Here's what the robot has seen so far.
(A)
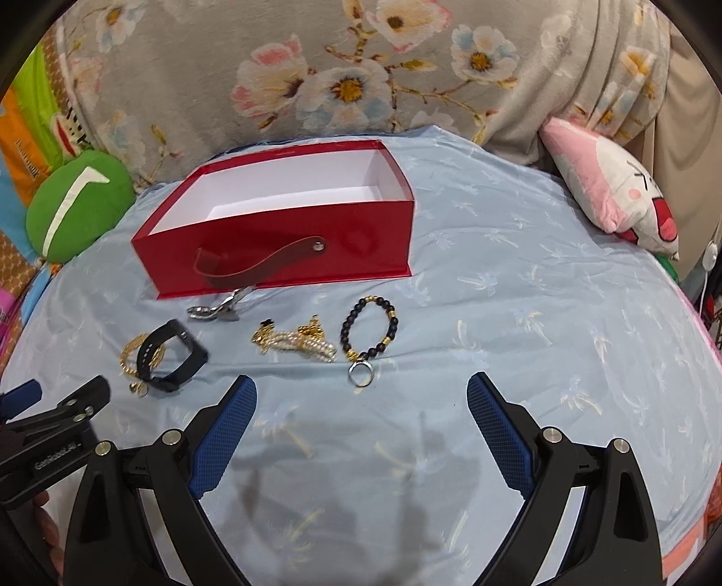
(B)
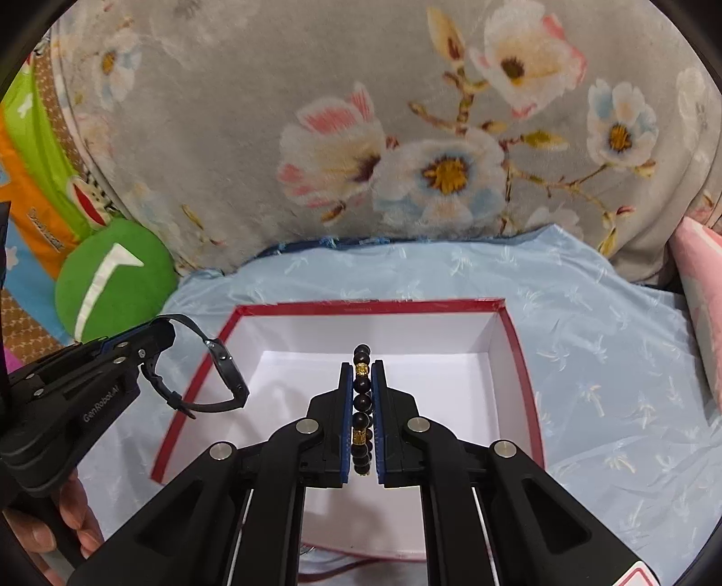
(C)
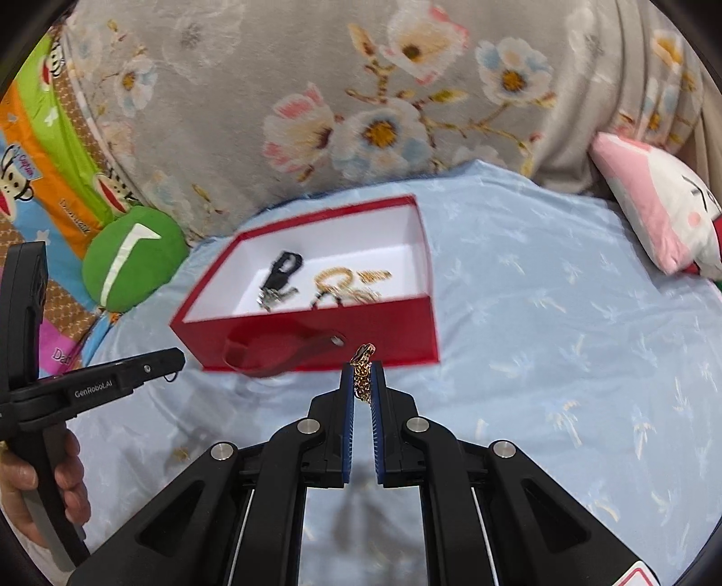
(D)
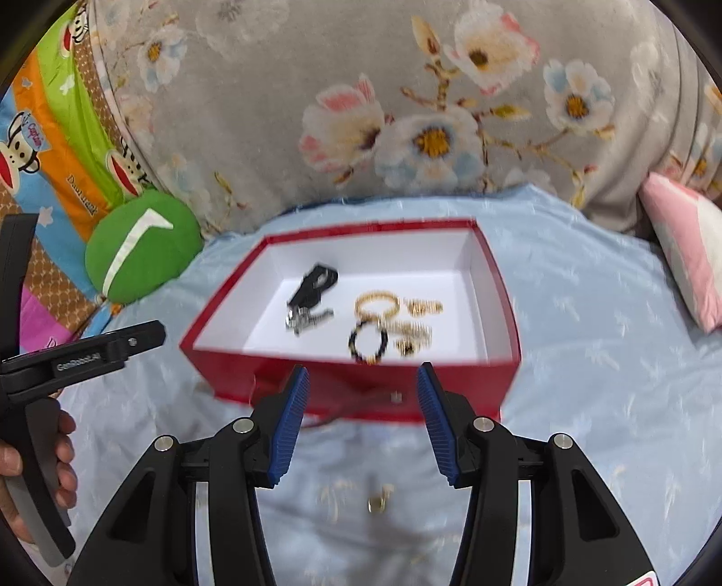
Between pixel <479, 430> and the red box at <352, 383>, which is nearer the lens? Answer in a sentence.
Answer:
That's pixel <479, 430>.
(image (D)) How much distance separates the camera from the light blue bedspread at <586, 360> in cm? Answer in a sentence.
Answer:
It's 24.5 cm away.
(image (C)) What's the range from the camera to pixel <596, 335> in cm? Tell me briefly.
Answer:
Around 24.2 cm.
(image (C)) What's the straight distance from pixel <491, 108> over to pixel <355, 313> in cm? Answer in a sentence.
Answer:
It's about 51.2 cm.
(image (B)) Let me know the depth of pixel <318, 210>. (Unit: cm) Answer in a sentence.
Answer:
It's roughly 45.0 cm from the lens.
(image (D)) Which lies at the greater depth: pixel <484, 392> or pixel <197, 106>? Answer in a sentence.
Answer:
Pixel <197, 106> is more distant.
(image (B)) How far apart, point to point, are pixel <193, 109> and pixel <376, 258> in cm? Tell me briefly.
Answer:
Just about 38.8 cm.
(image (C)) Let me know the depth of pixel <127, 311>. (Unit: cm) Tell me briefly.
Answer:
59.4 cm.
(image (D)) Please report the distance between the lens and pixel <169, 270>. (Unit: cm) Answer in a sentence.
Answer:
The camera is 60.4 cm from pixel <169, 270>.
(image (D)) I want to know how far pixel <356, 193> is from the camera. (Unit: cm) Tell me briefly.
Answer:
57.0 cm.
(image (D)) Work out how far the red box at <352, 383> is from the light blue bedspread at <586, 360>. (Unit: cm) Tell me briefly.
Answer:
Roughly 27.2 cm in a straight line.
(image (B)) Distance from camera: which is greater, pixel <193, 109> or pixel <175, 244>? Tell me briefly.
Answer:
Pixel <175, 244>, I'd say.
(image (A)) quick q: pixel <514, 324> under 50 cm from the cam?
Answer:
Yes
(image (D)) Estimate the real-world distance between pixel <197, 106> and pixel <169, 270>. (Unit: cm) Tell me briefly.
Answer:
41.8 cm or so.
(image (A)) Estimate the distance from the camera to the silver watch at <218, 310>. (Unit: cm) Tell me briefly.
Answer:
Close to 25.4 cm.
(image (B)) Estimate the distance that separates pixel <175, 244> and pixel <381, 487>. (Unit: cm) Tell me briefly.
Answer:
62.9 cm
